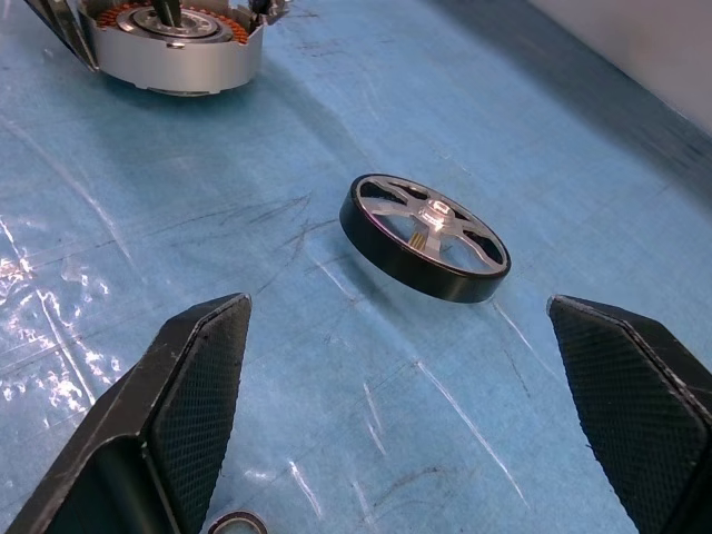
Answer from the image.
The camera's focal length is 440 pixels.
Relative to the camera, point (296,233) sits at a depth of 21 cm.
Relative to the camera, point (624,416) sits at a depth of 8 cm.
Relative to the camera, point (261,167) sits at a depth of 24 cm.
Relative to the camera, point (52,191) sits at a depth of 19 cm.
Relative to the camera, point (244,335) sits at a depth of 10 cm.
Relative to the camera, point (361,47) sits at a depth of 36 cm.
